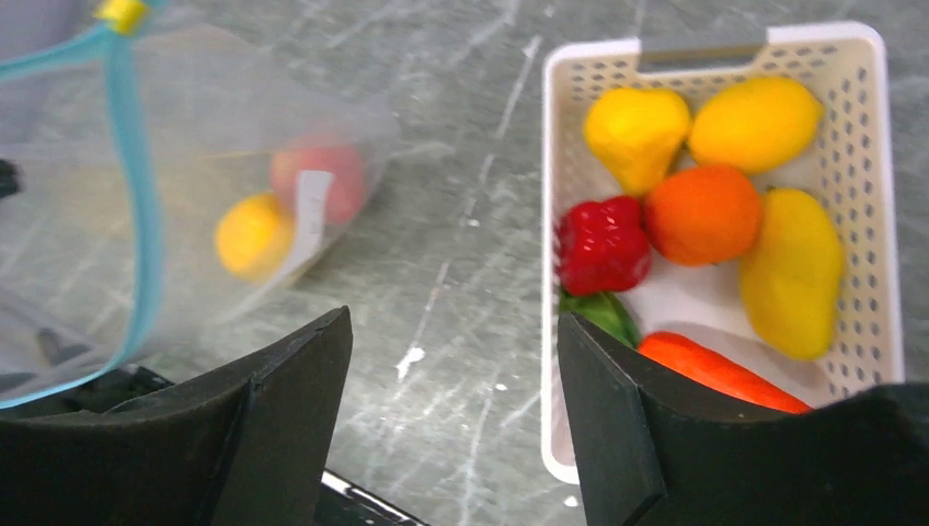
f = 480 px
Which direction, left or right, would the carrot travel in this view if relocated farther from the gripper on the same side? right
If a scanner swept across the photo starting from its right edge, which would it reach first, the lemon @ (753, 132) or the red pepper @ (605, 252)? the lemon
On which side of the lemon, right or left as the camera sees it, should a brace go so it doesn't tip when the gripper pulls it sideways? left
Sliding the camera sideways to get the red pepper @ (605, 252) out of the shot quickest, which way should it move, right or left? left
